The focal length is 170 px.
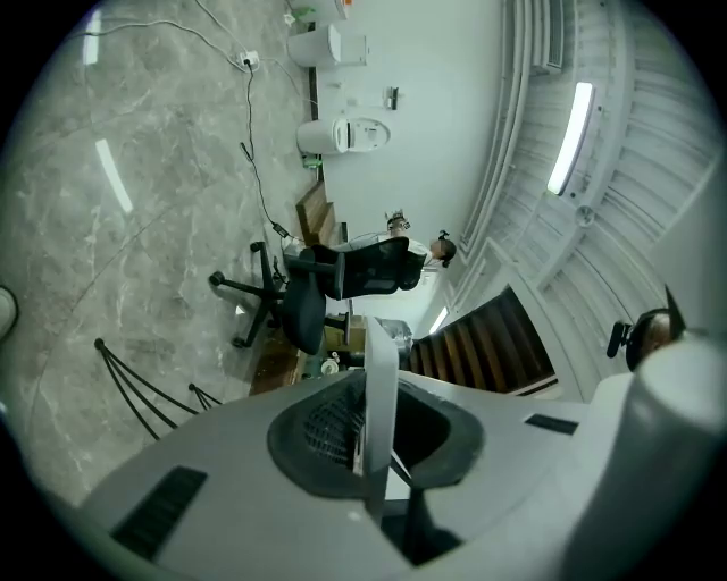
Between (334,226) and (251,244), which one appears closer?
(251,244)

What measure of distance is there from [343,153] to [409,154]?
0.96 metres

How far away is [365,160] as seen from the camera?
218.5cm

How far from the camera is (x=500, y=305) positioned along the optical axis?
2.23 m

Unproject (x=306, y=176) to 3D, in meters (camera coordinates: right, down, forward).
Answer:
(-0.758, -1.413, 1.880)

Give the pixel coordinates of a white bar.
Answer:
(381, 392)

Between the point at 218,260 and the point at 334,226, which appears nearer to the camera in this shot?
the point at 218,260

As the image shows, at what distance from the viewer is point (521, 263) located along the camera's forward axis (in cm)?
201.1

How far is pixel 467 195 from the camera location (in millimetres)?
2505

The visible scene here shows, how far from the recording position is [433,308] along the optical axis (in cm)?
485.4

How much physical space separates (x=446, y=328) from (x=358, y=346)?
182.4 centimetres

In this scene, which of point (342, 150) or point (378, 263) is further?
point (342, 150)

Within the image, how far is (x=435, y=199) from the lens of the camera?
2594mm

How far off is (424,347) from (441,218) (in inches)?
97.36

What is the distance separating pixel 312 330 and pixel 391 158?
100.65 inches

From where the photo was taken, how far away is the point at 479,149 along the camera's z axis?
1.91 m

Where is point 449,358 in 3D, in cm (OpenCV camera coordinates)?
(137.9, 116.6, 258.7)

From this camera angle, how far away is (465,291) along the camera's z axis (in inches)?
127.50
